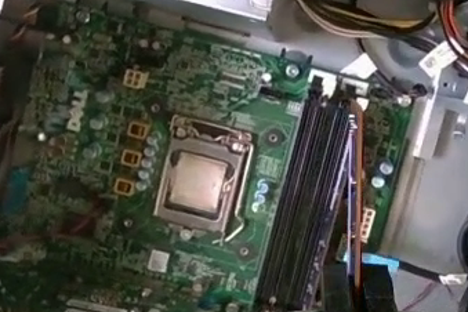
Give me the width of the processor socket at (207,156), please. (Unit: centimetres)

5.0 centimetres

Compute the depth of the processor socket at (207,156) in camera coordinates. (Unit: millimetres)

337 millimetres

